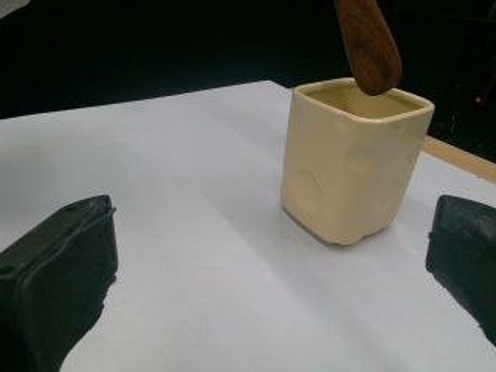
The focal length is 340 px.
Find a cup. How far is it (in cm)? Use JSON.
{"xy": [355, 132], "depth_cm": 21.0}
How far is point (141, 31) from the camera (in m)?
0.696
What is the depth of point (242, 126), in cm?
46.2
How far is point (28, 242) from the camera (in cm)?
6.7
